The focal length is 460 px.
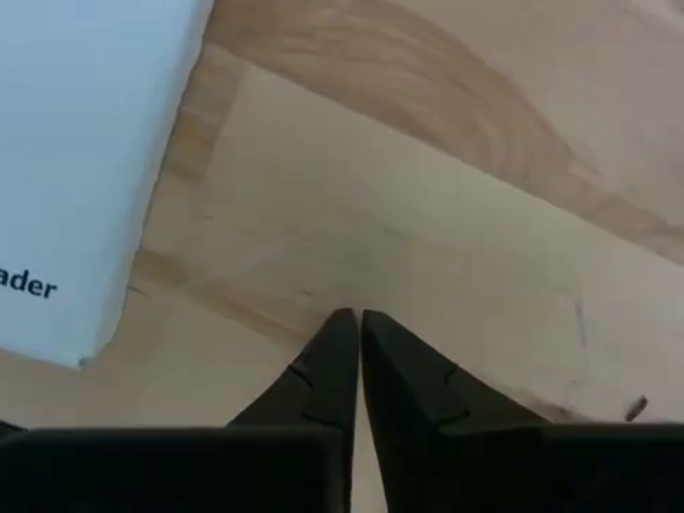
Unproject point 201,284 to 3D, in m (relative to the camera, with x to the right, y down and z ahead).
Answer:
(-0.031, 0.006, 0.099)

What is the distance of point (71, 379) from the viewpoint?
101 mm

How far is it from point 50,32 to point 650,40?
0.387 ft

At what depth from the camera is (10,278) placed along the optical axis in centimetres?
8.4

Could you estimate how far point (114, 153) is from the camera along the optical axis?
8.4 cm

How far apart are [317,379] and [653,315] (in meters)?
0.092

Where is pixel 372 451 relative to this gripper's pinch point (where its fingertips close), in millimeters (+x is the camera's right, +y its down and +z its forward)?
(1, 28, 3)

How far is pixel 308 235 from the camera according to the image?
3.93 inches

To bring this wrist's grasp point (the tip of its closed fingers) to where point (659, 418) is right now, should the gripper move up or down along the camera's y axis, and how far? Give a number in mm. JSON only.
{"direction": "down", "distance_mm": 24}

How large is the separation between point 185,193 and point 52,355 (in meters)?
0.041

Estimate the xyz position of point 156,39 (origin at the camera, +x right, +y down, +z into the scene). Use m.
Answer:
(-0.033, -0.039, 0.081)

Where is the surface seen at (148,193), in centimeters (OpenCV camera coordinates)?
(-3.9, -1.3, 9.2)

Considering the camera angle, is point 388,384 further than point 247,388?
No

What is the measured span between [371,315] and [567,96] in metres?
0.062

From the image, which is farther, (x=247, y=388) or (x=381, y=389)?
(x=247, y=388)

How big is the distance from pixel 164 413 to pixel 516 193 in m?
0.094

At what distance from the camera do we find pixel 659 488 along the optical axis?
0.125 feet

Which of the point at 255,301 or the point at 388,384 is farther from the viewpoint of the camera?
the point at 255,301

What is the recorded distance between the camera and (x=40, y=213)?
84mm

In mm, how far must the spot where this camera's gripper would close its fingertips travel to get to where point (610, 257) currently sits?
59

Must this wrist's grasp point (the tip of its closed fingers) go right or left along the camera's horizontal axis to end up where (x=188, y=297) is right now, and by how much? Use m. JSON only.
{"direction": "left", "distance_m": 0.040}

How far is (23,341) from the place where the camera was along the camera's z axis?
0.284 ft

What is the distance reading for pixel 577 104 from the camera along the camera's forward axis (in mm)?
100

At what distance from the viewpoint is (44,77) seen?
0.081 m
